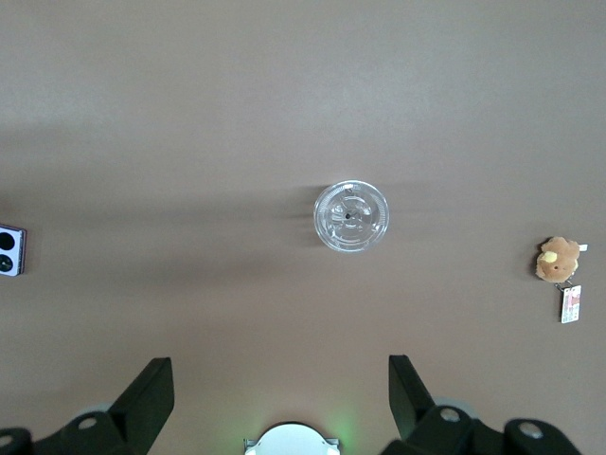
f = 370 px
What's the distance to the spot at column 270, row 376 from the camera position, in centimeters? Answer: about 69.4 cm
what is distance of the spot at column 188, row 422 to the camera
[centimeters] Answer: about 71.9 cm
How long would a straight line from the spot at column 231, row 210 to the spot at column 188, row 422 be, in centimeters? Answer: about 43.7 cm
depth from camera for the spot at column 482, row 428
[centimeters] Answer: about 10.5 cm
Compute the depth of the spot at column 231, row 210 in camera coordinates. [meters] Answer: about 0.622 m
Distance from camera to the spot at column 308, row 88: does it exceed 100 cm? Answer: no
